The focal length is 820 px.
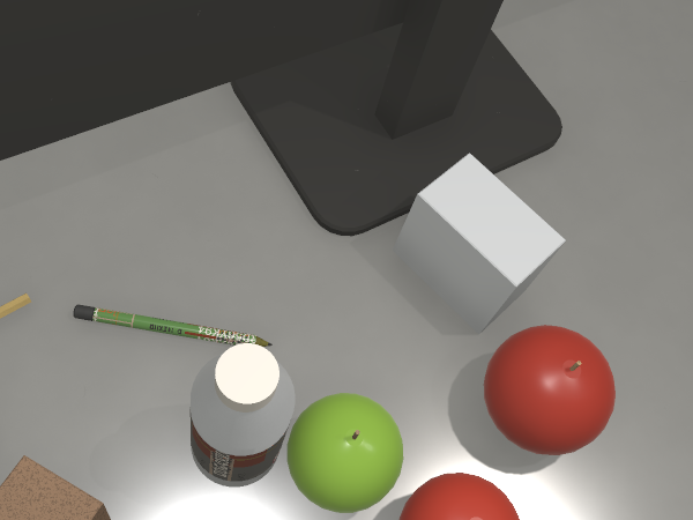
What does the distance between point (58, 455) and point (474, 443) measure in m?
0.25

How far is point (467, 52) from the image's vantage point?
55.2cm

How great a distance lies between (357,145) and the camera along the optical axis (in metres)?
0.60

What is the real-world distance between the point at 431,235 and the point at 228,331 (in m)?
0.14

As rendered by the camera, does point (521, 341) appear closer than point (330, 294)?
Yes

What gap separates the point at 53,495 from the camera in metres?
0.40

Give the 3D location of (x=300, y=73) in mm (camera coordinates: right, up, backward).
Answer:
(-34, 140, -619)

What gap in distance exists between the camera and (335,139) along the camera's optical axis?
596 mm

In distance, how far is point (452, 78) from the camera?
57.2 cm

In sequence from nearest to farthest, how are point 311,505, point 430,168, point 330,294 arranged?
1. point 311,505
2. point 330,294
3. point 430,168

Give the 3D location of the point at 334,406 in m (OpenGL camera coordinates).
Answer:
(-0.007, -0.081, -0.456)

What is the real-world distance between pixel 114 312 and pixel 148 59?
6.40 inches

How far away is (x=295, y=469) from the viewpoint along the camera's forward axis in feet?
1.48

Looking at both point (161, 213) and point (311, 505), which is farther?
point (161, 213)

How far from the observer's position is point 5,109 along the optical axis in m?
0.41

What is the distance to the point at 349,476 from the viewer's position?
43.8 centimetres

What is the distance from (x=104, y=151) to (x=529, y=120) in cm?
31.6

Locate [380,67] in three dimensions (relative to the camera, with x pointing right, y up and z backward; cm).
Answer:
(2.6, 14.8, -63.4)

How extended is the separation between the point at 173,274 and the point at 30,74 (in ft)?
0.58

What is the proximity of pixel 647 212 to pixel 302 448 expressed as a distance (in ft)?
1.11

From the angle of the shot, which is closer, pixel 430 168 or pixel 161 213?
pixel 161 213

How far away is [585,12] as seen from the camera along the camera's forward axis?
28.13 inches

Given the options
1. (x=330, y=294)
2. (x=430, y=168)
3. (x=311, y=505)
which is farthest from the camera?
(x=430, y=168)
